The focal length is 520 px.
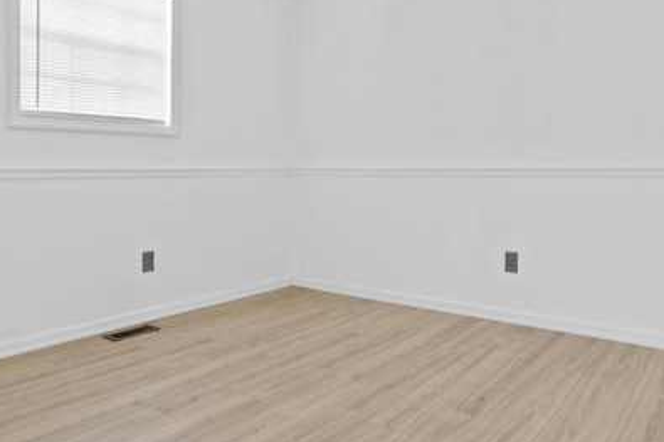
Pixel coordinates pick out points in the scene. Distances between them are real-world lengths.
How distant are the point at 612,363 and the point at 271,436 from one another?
1.64 meters

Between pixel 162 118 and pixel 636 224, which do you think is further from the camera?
pixel 162 118

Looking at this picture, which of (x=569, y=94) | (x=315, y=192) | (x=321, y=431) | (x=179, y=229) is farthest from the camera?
(x=315, y=192)

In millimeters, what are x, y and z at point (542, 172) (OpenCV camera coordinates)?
(1214, -285, 2970)

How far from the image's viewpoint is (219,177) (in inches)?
141

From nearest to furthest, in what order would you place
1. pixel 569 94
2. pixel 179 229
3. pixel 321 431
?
pixel 321 431
pixel 569 94
pixel 179 229

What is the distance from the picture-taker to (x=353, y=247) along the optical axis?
3842 millimetres

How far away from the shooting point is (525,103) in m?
3.01

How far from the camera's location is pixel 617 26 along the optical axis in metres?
2.66

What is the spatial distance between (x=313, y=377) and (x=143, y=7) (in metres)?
2.36

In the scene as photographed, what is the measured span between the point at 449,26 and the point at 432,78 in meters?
0.34

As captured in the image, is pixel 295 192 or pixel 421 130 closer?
pixel 421 130

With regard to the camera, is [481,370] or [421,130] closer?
[481,370]

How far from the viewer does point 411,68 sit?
11.3 ft

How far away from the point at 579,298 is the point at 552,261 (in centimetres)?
24

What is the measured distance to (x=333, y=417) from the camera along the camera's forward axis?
6.39 ft

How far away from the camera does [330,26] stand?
383cm

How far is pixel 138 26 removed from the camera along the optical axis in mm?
3087

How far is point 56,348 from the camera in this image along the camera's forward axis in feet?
8.94

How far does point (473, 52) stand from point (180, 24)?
6.08 ft

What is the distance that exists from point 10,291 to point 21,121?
2.70ft

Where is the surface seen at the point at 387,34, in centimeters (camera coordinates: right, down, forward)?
(39, -130, 353)

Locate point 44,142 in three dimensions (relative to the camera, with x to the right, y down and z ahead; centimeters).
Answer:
(-146, -41, 270)
